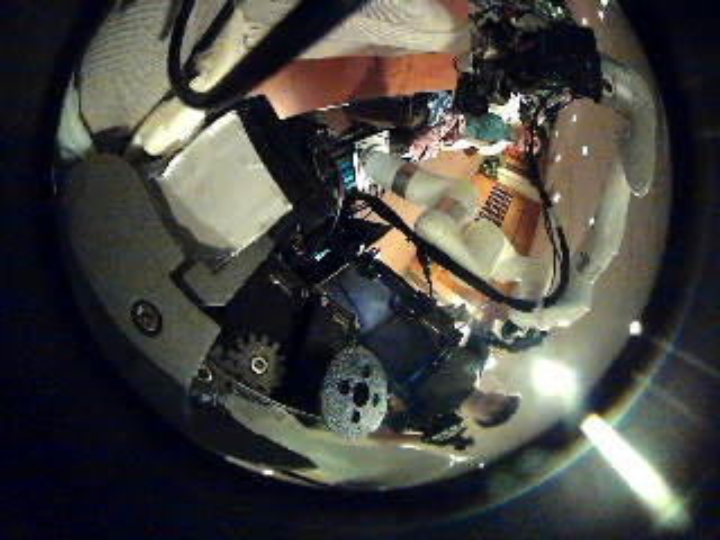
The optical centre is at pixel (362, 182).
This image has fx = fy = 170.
dist the surface at (491,136) to the surface at (448,75)?
Answer:
roughly 29.1in
farther from camera: the surface at (388,304) or the surface at (347,142)?
Answer:
the surface at (388,304)
Tell me the distance from the camera to the surface at (491,136).
Answer:
roughly 38.2in
Estimate the camera's range to the surface at (390,217).
Answer:
roughly 13.2in
Say how far the surface at (390,217) is from the surface at (388,169).
Answer:
roughly 5.5in
If you measured straight from the surface at (392,302) to the surface at (347,142) with a ruler, what would you get?
Answer:
roughly 27.3in
Say whether the surface at (392,302) sits closer to the lens than the surface at (448,75) does. Return a boolean.
Answer:
false
What's the distance to the surface at (388,169) from the camera position?
Answer:
roughly 16.9in
